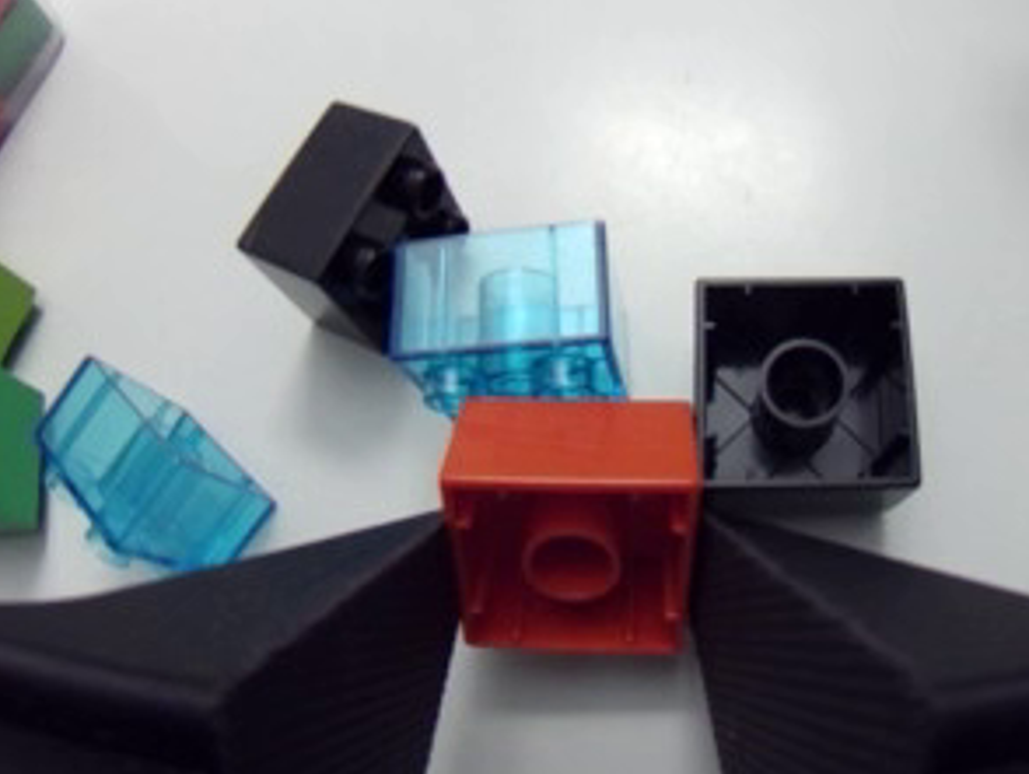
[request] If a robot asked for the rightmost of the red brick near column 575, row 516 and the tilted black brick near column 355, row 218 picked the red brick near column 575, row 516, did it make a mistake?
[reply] no
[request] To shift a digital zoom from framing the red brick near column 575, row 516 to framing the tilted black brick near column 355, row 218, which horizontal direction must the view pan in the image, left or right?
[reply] left
